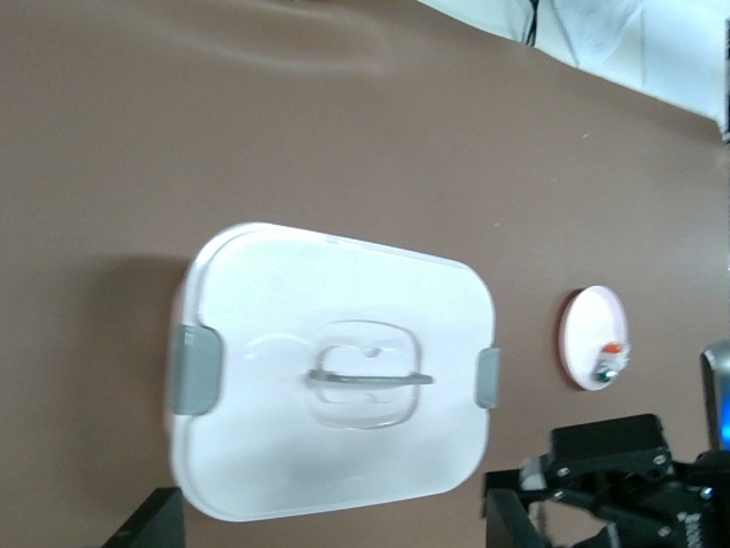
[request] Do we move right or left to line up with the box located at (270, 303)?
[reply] For the box located at (270, 303), it's left.
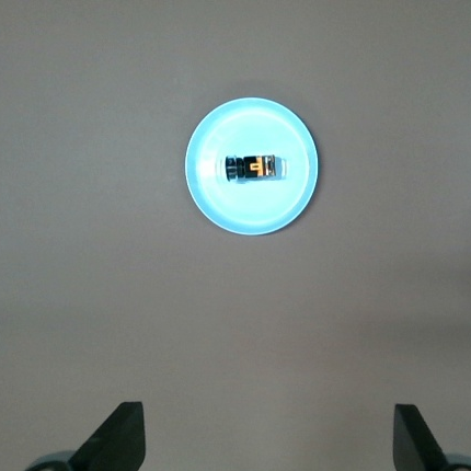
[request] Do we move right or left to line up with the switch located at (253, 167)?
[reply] For the switch located at (253, 167), it's left.
